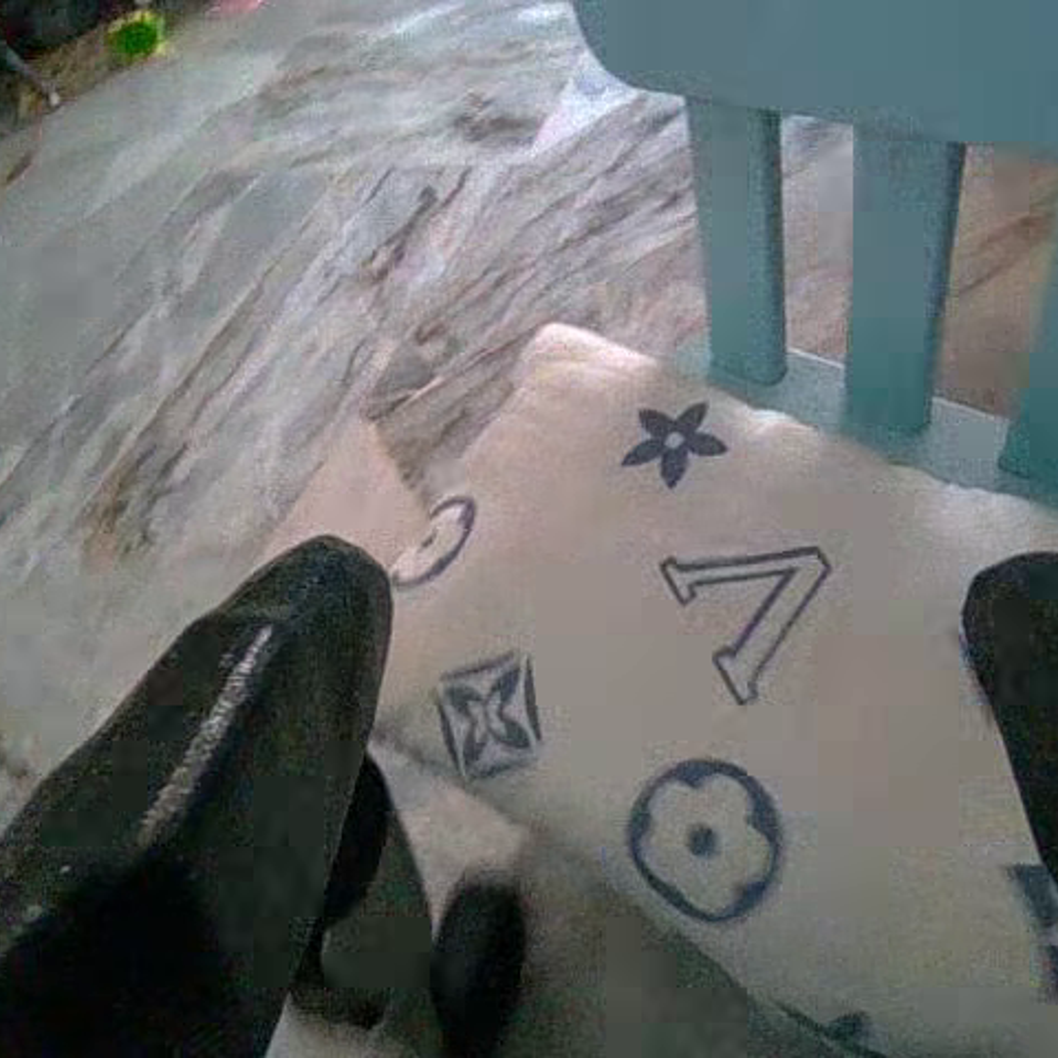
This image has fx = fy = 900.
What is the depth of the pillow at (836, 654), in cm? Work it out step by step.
Actual size ≈ 21.0 cm
Opposite edges: (711, 955), (913, 471)
Size in the image = √((913 - 711)² + (955 - 471)²) = 524 px
Depth = focal length × actual size / size in the image = 900 × 21.0 / 524 = 36.1 cm
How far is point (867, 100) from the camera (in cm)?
36.3
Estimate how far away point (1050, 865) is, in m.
0.089
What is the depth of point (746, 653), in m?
0.351
